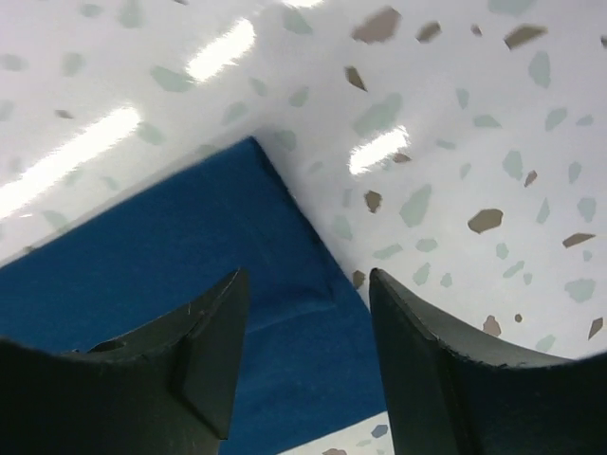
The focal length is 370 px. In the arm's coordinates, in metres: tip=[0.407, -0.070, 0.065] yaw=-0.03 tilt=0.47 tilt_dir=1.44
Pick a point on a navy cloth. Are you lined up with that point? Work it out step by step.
Navy cloth: at (222, 217)
Going straight down, the gripper lands at: (303, 228)
Error right in the picture ≈ -0.042 m
Error up in the picture ≈ 0.007 m
Picture right, in the arm's axes = (cos(yaw), sin(yaw)) = (cos(-0.03), sin(-0.03)) = (1.000, -0.030)
Picture up, in the arm's axes = (-sin(yaw), cos(yaw)) = (0.030, 1.000)
Move = error right · picture right + error up · picture up = -0.042 · (1.000, -0.030) + 0.007 · (0.030, 1.000) = (-0.042, 0.008) m
Target = tip + move = (0.407, -0.070) + (-0.042, 0.008) = (0.365, -0.062) m
Length of the move = √((-0.042)² + 0.008²) = 0.043 m
Lined up (within 0.02 m)? 0.043 ≥ 0.02, so no
